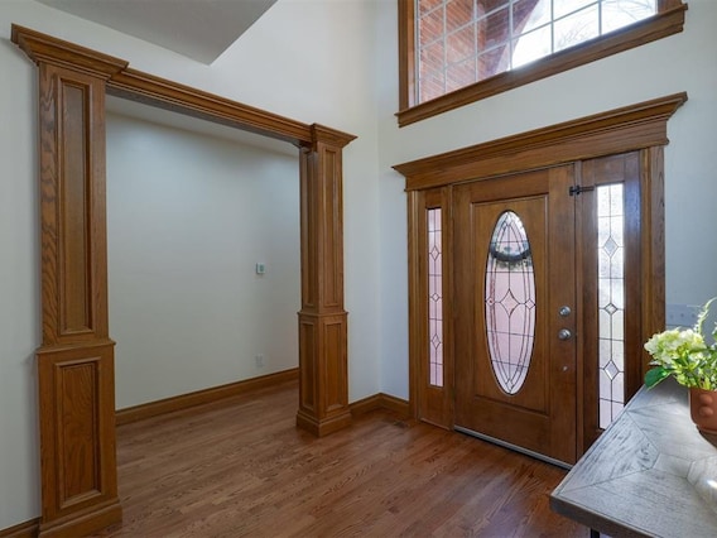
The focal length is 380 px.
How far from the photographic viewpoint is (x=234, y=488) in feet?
7.84

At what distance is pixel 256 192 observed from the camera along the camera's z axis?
4.45m

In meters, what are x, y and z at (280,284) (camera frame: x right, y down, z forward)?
(-0.94, 0.19, 4.64)

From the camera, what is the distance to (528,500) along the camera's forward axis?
215 cm

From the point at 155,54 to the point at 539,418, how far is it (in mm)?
3456

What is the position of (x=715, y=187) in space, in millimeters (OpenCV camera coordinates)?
(1871, -427, 1901)

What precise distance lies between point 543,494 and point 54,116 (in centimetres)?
339

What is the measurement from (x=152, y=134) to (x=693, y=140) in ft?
13.8

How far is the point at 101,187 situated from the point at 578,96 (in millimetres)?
2925

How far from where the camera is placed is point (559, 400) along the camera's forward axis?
2.49 metres

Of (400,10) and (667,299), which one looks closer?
(667,299)

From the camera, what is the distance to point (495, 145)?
108 inches

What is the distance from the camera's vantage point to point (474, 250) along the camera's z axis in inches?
116

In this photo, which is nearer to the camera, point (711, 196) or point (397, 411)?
point (711, 196)

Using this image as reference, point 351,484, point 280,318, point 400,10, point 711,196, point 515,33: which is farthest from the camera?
point 280,318

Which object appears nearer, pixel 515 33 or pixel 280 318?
pixel 515 33

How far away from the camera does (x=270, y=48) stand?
9.62 feet

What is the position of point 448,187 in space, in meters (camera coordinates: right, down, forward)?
(0.75, -0.67, 3.10)

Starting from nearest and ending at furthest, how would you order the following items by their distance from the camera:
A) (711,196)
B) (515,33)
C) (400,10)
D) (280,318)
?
1. (711,196)
2. (515,33)
3. (400,10)
4. (280,318)

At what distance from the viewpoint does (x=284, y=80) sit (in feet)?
9.89

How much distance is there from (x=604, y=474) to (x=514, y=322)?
1.78 meters

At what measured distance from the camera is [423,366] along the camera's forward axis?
3311mm

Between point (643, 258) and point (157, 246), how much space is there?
3938 mm
